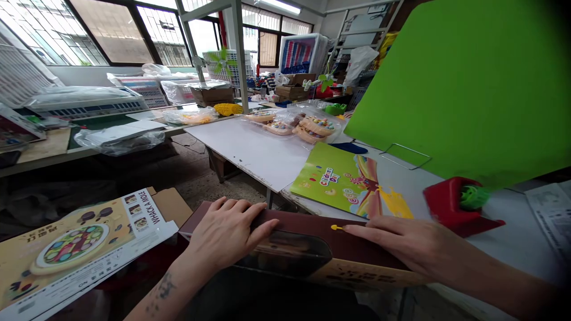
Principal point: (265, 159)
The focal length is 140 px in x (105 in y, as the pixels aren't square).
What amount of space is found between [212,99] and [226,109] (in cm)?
26.8

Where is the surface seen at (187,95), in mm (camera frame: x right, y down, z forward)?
(-1029, -1123, 1829)

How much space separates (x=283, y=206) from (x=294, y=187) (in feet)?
2.321

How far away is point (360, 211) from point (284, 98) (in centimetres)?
147.6

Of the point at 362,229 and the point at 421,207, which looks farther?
the point at 421,207

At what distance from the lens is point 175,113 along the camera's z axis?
38.80 inches

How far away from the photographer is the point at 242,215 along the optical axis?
8.59 inches

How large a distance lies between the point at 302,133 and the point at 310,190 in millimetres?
409

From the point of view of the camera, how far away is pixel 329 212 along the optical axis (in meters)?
0.397

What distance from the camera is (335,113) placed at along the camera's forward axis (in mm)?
1150

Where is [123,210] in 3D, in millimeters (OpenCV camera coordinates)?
(-603, 286, 587)

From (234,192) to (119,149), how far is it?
2.833 ft

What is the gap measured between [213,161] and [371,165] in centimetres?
102.6

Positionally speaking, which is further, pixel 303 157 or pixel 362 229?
pixel 303 157

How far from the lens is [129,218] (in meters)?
0.562

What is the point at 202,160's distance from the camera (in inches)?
65.89

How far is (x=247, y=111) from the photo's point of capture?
1122 mm

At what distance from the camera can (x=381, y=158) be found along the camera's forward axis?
2.063ft

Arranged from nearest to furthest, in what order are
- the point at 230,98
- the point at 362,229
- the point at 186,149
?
the point at 362,229 < the point at 230,98 < the point at 186,149

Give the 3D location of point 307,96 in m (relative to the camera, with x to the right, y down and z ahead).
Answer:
(0.457, -0.897, 1.496)

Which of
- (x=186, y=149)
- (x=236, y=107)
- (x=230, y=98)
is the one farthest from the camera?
(x=186, y=149)

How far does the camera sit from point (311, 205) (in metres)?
0.414

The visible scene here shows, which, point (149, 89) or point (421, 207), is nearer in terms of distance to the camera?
point (421, 207)
